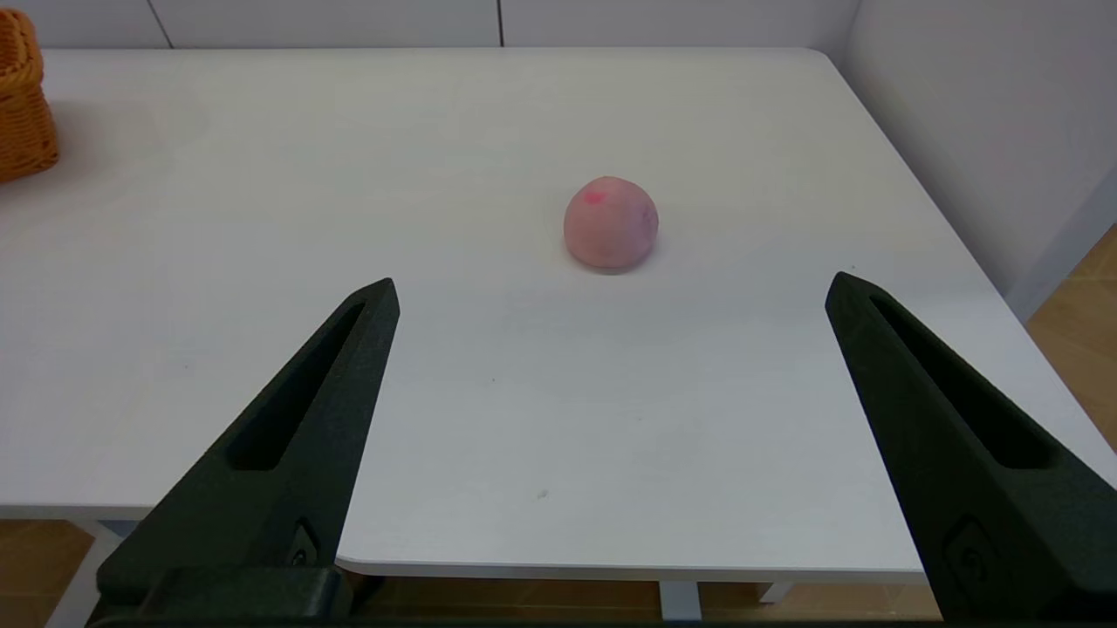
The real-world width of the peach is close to 6.2 cm.
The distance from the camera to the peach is 34.9 cm.
